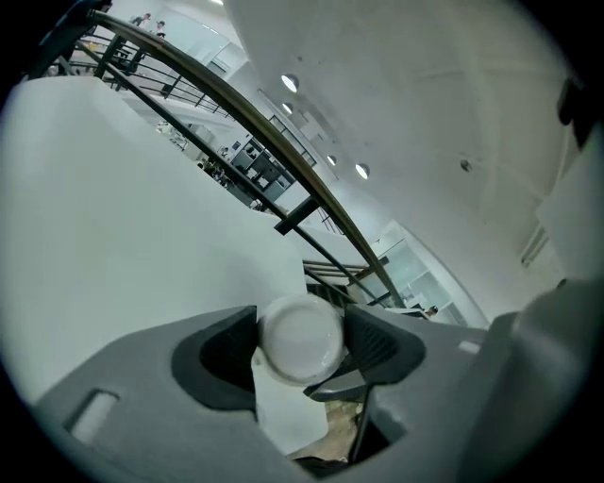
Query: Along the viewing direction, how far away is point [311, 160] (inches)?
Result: 251.6
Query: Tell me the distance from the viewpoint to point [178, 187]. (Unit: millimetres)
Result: 268
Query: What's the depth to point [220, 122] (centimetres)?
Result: 380.1
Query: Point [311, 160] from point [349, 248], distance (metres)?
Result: 5.178
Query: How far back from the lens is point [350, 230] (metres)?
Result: 0.667
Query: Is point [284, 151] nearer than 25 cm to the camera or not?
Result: No.
